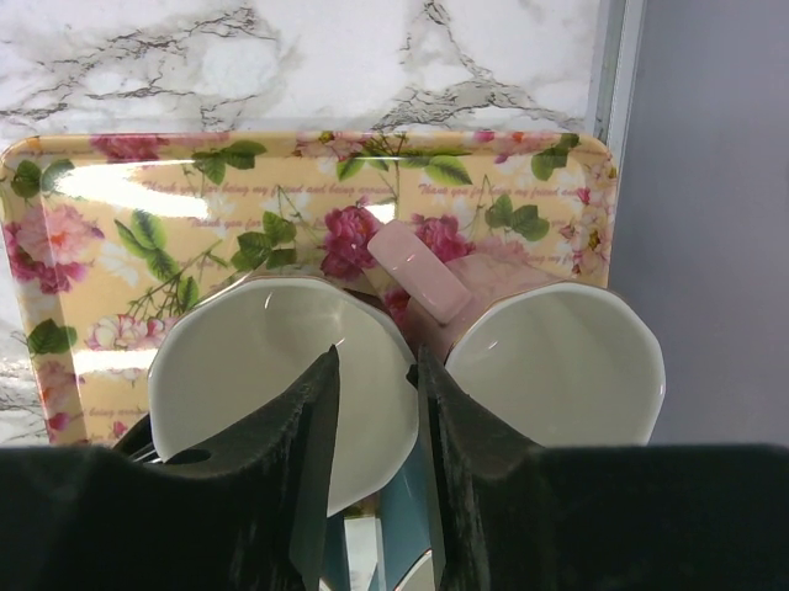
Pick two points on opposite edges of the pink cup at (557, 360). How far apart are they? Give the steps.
True size ≈ 9.5 cm
Endpoints: (406, 311), (662, 395)
Size in pixels = sqrt((662 - 406)^2 + (395 - 311)^2) = 269 px
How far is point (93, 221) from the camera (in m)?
0.234
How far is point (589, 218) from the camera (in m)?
0.264
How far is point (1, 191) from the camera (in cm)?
21.3
